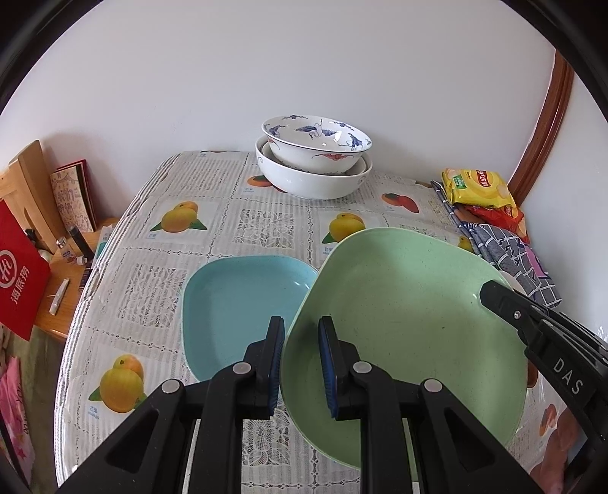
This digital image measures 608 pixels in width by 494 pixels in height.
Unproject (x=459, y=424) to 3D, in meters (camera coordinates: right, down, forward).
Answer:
(0.049, 0.049, 0.046)

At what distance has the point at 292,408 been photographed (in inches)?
3.87

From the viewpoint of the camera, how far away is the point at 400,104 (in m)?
0.377

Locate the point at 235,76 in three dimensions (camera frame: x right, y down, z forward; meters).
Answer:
(-0.124, -0.361, 0.328)

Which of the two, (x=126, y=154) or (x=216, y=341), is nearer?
(x=216, y=341)

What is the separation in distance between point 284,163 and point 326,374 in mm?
316

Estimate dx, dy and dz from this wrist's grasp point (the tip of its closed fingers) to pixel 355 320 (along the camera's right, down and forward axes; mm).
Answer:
(35, 0, 9)

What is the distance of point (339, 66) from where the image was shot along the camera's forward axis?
323mm

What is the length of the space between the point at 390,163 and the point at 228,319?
48.7 centimetres

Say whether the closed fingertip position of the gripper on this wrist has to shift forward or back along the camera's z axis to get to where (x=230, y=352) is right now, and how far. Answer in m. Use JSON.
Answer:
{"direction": "forward", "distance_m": 0.067}

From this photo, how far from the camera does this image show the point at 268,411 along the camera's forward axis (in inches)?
2.58

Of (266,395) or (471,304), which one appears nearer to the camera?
(266,395)

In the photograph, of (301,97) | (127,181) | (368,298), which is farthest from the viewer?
(127,181)

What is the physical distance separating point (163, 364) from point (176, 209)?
0.230 m

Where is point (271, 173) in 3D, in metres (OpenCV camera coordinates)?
(-0.042, -0.132, 0.317)

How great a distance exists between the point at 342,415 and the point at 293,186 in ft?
0.982

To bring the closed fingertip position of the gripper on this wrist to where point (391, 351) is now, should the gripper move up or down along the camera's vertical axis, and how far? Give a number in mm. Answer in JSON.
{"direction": "down", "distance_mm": 19}

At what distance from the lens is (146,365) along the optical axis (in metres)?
0.177

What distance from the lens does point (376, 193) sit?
0.415 m

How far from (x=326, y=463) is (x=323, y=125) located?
505 millimetres

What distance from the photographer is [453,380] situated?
0.116 metres

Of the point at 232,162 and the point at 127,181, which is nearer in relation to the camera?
the point at 232,162

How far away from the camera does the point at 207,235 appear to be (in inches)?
11.41

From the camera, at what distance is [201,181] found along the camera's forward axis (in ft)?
1.203

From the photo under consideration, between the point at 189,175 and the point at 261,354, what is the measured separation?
15.64 inches

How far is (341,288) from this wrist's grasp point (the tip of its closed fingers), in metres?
0.035

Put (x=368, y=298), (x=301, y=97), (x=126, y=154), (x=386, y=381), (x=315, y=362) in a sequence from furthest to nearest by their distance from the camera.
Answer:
(x=126, y=154), (x=301, y=97), (x=368, y=298), (x=315, y=362), (x=386, y=381)
